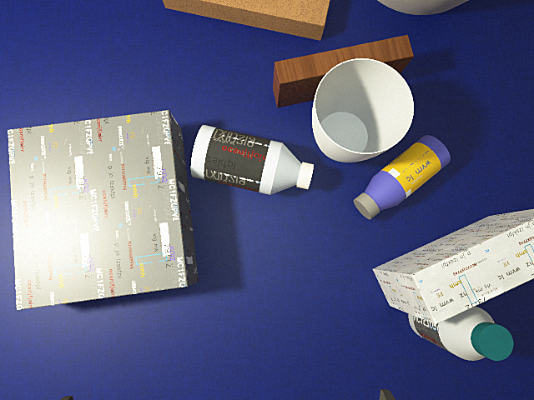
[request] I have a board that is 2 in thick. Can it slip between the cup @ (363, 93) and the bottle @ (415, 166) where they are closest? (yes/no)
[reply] No.
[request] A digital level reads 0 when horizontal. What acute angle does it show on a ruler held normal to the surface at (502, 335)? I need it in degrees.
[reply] 90 degrees.
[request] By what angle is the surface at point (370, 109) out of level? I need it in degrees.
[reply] 77 degrees.
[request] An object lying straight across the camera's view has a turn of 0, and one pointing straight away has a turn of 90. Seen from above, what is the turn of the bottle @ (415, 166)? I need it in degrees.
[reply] 39 degrees.
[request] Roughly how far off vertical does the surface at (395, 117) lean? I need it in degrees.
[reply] 7 degrees.
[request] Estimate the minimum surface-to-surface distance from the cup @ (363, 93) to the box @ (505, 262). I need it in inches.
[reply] 5 in.
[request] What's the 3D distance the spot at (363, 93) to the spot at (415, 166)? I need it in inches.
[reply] 4 in.
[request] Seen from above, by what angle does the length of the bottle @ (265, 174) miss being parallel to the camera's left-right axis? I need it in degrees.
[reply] 13 degrees.
